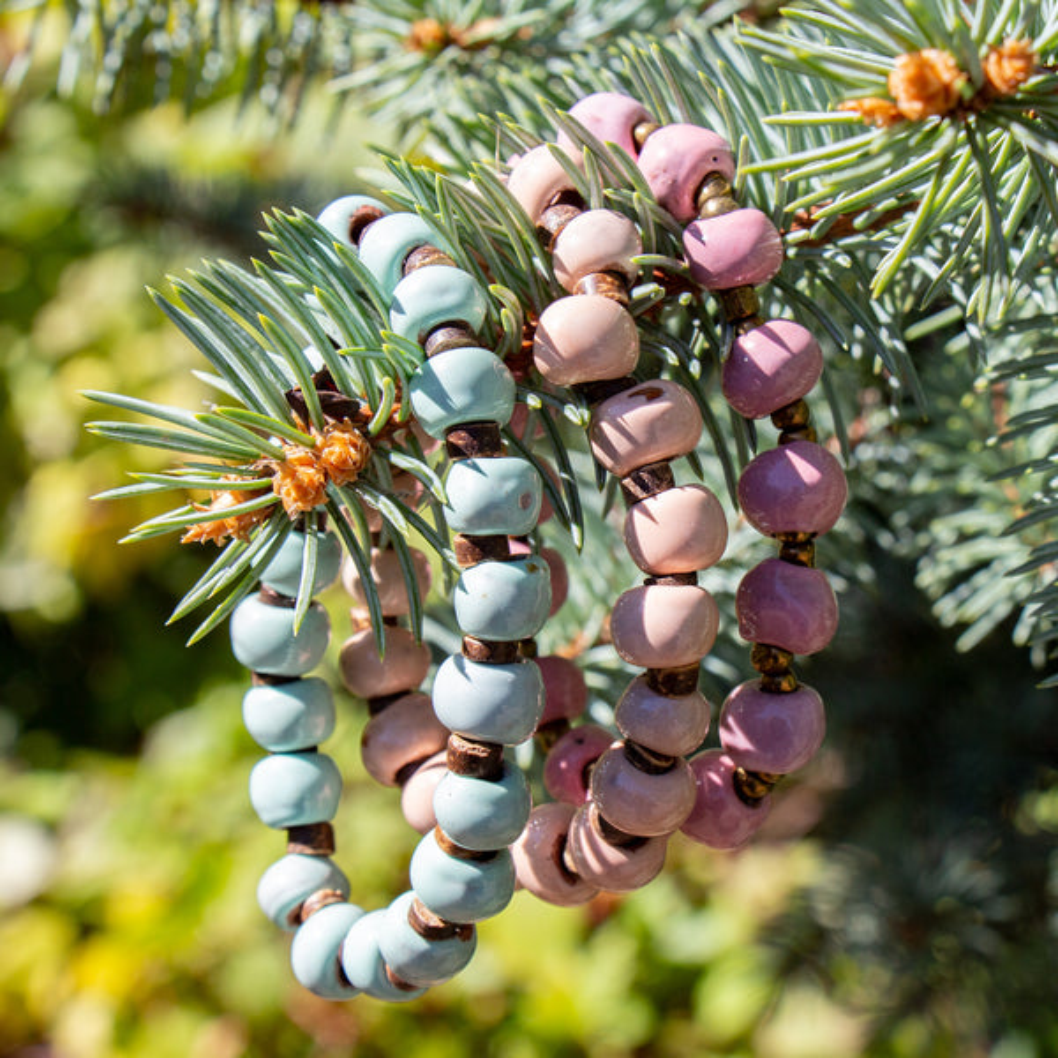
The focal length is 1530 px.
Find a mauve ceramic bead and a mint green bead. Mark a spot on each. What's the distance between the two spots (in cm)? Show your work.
Mauve ceramic bead: at (792, 489), depth ≈ 15.1 cm
Mint green bead: at (462, 390), depth ≈ 14.2 cm
Difference across the image ≈ 3.3 cm
Depth difference = 15.1 − 14.2 = 0.9 cm
Distance = √(difference across the image² + depth difference²) = √(3.3² + 0.9²) = 3.4 cm
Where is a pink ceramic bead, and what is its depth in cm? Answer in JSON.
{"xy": [663, 625], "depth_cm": 14.5}
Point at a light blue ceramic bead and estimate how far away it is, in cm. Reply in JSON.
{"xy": [489, 699], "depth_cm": 14.4}
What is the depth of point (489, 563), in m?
0.14
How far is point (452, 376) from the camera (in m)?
0.14
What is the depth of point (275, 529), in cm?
15.2
